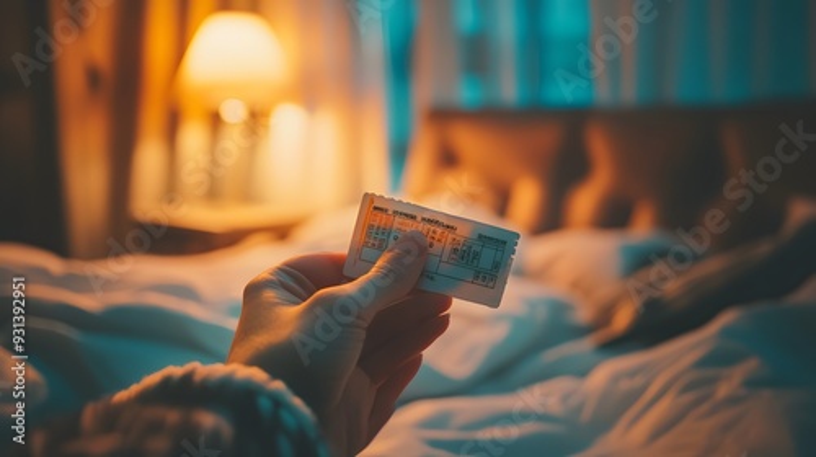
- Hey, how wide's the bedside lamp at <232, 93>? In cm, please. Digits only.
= 24
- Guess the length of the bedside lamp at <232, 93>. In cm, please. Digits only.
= 47
